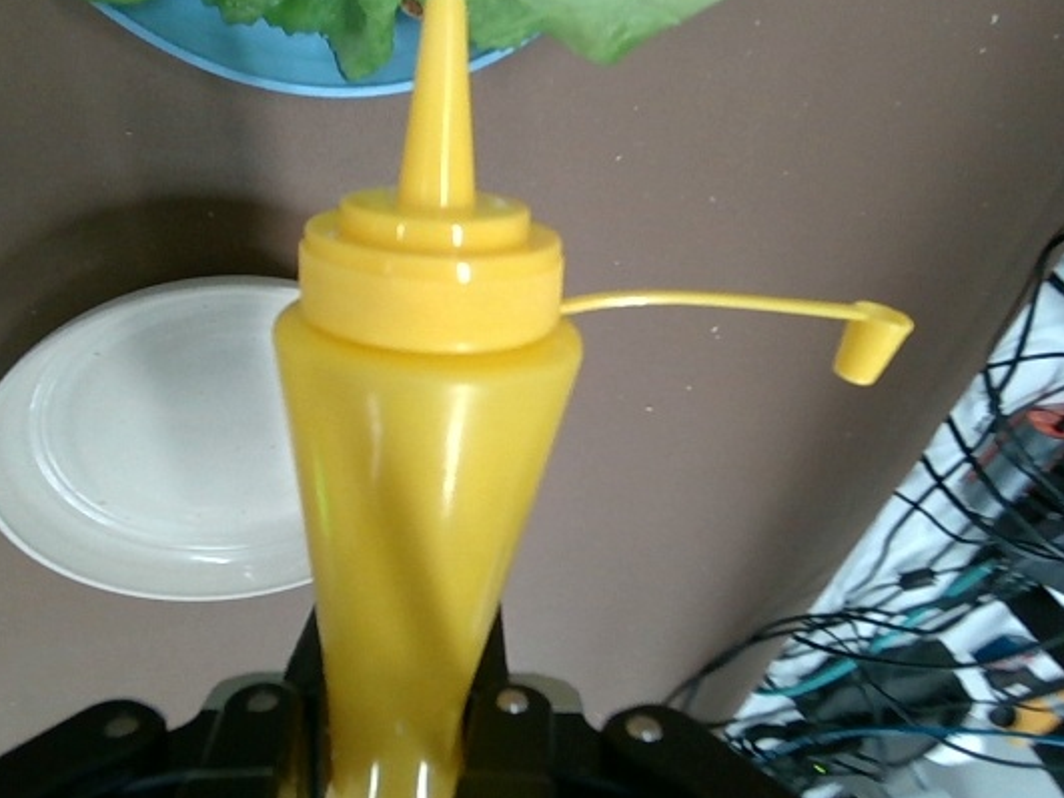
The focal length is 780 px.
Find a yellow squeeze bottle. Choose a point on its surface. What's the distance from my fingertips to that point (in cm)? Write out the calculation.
Where the fingertips would meet: at (410, 644), depth ≈ 16.4 cm
Yellow squeeze bottle: at (427, 347), depth ≈ 9.7 cm
Forward = object depth − fingertip depth = 9.7 − 16.4 = -6.7 cm
Right of the fingertips ≈ 0.7 cm
Down from the fingertips ≈ -6.2 cm
Distance = √(forward² + right² + down²) = √((-6.7)² + 0.7² + (-6.2)²) = 9.2 cm
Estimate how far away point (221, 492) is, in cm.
37.5
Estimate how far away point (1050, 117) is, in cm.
37.7
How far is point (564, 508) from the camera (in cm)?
48.6
